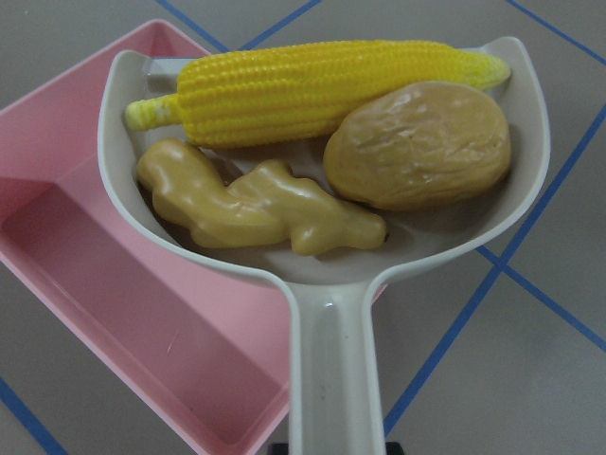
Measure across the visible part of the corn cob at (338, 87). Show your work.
Actual span ≈ 18.8 cm
Opposite edges: (126, 111), (508, 68)
Apparent span = sqrt((508 - 126)^2 + (111 - 68)^2) = 384 px
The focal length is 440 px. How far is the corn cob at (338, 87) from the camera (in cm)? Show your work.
Distance = focal length * actual span / apparent span = 440 * 18.8 / 384 = 21.5 cm
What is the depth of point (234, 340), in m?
0.39
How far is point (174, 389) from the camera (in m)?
0.37
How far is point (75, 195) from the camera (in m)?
0.43
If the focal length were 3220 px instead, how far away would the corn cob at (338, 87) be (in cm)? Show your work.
Distance = focal length * actual span / apparent span = 3220 * 18.8 / 384 = 157.6 cm
